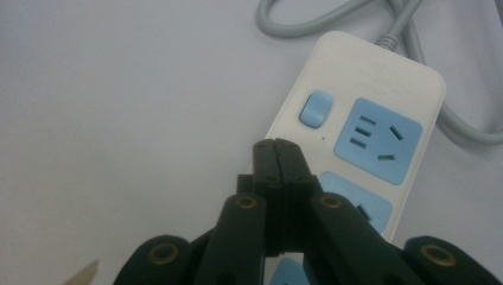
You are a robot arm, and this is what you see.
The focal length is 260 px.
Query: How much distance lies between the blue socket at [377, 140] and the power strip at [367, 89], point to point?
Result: 2.7 cm.
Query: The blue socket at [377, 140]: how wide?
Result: 3.4 cm.
